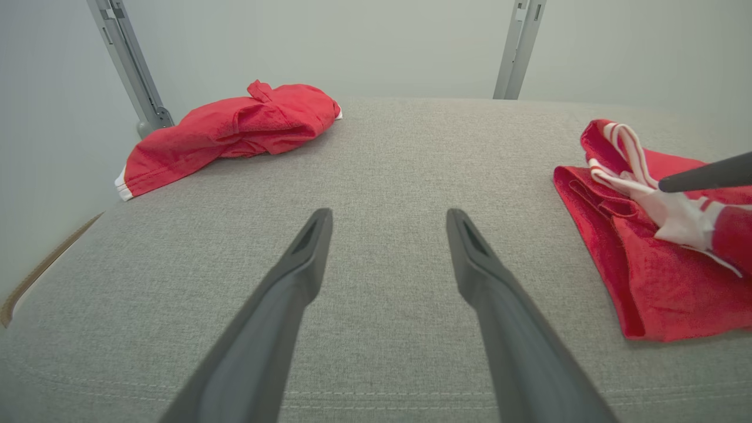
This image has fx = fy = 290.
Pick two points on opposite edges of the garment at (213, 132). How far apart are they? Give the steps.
Real span: about 23.5 cm
Edge pixels: (126, 159), (329, 98)
Span in the image = sqrt((329 - 126)^2 + (159 - 98)^2) = 212 px
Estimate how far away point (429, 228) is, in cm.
24.9
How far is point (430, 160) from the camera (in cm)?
32.4
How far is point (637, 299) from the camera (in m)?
0.191
